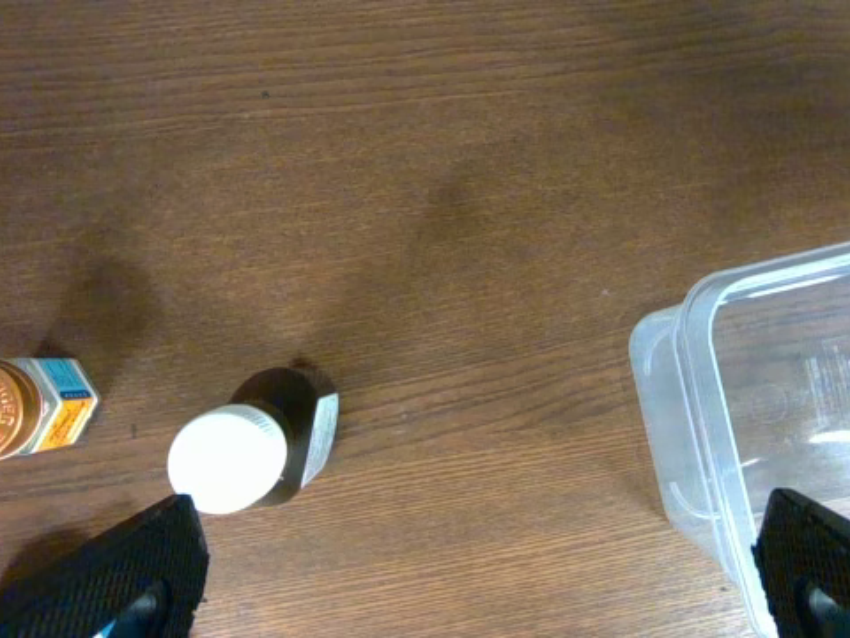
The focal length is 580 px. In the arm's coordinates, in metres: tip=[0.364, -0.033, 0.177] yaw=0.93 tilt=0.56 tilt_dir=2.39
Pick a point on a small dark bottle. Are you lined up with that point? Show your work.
Small dark bottle: pixel (250, 451)
Spot straight below the gripper: (457, 427)
Gap right in the picture ≈ -0.062 m
Gap up in the picture ≈ 0.003 m
Picture right, in the arm's axes = (cos(yaw), sin(yaw)) = (cos(0.93), sin(0.93)) = (0.598, 0.802)
Picture up, in the arm's axes = (-sin(yaw), cos(yaw)) = (-0.802, 0.598)
Move = gap right × picture right + gap up × picture up = -0.062 × (0.598, 0.802) + 0.003 × (-0.802, 0.598) = (-0.039, -0.048) m
New position = tip + move = (0.364, -0.033) + (-0.039, -0.048) = (0.325, -0.081) m
Distance to move = √((-0.039)² + (-0.048)²) = 0.062 m
Lined up (within 0.02 m)? 0.062 ≥ 0.02, so no
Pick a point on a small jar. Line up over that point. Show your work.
Small jar: pixel (7, 408)
Spot straight below the gripper: (457, 427)
Gap right in the picture ≈ -0.173 m
Gap up in the picture ≈ 0.011 m
Picture right, in the arm's axes = (cos(yaw), sin(yaw)) = (cos(0.93), sin(0.93)) = (0.598, 0.802)
Picture up, in the arm's axes = (-sin(yaw), cos(yaw)) = (-0.802, 0.598)
Move = gap right × picture right + gap up × picture up = -0.173 × (0.598, 0.802) + 0.011 × (-0.802, 0.598) = (-0.112, -0.132) m
New position = tip + move = (0.364, -0.033) + (-0.112, -0.132) = (0.252, -0.165) m
Distance to move = √((-0.112)² + (-0.132)²) = 0.173 m
Lined up already (within 0.02 m)? 0.173 ≥ 0.02, so no
